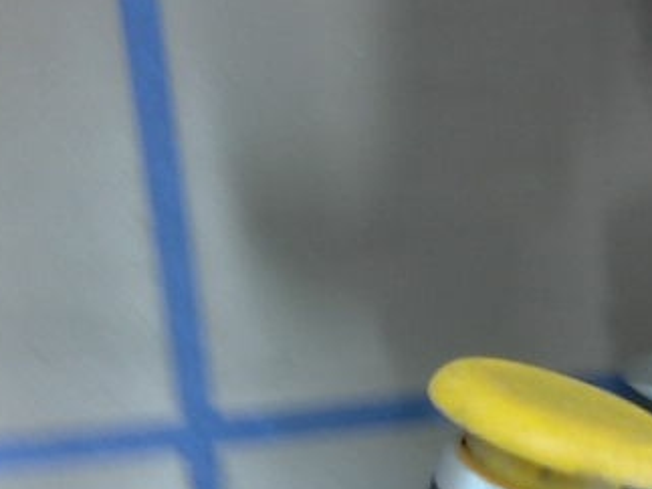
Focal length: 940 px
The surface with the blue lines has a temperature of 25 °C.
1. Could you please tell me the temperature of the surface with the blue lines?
The surface with the blue lines is at 25 °C.
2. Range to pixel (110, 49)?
Roughly 0.246 metres
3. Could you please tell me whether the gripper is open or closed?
It can't be clearly determined.
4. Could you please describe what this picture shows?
A rounded yellow object on a pale base sits at the lower right, in front of a blurry grey surface marked with crossing blue lines.
